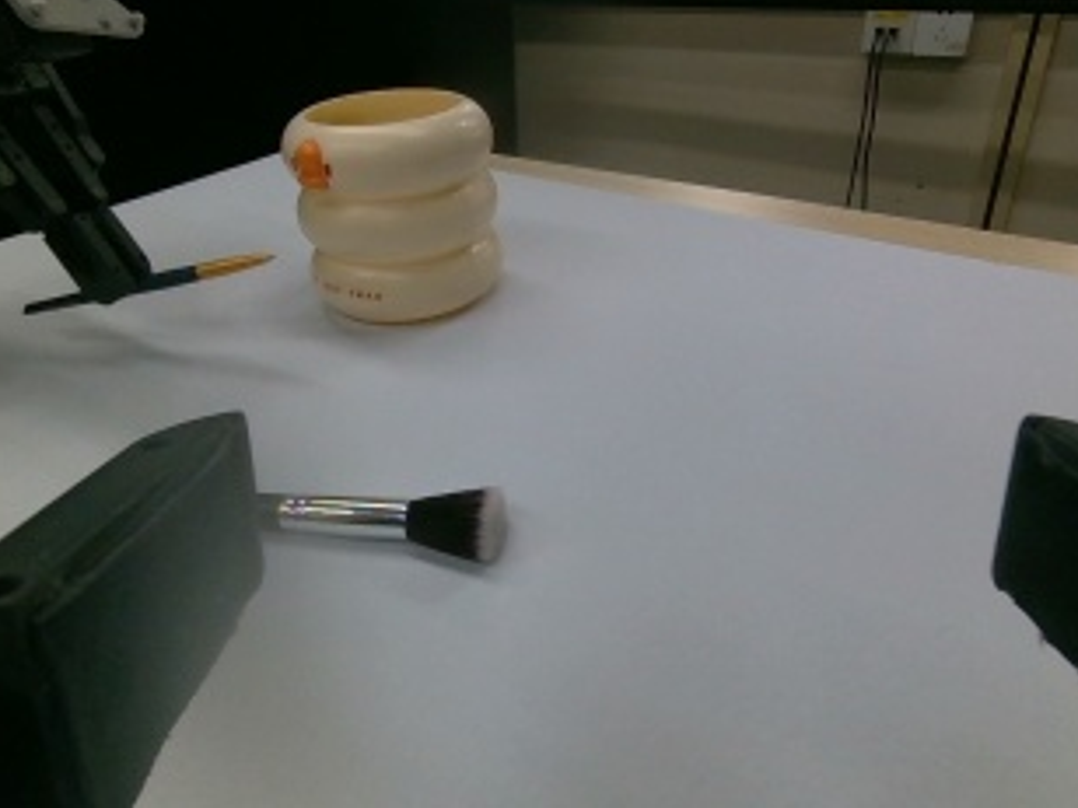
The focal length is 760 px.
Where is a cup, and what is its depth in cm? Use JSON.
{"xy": [383, 152], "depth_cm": 33.7}
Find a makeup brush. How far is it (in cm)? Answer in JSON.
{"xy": [449, 522], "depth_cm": 24.3}
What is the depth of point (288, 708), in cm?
20.4
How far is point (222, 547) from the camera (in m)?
0.079
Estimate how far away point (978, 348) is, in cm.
33.7
